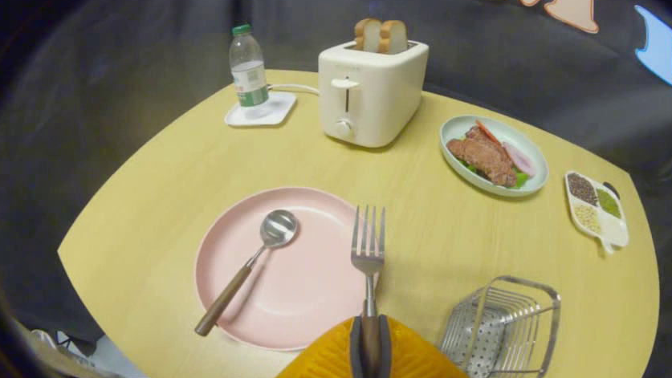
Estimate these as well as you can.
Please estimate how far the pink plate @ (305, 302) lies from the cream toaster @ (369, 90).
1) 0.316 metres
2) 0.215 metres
1
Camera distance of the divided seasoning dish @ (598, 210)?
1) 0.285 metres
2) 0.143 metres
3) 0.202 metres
1
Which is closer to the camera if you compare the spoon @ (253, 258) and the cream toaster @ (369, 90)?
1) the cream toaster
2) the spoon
2
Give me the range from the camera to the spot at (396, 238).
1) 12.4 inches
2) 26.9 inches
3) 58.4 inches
1
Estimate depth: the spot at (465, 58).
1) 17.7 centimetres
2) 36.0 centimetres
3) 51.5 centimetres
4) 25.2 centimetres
3
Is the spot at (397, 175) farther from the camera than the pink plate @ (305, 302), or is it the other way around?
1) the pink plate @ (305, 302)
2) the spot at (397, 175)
2
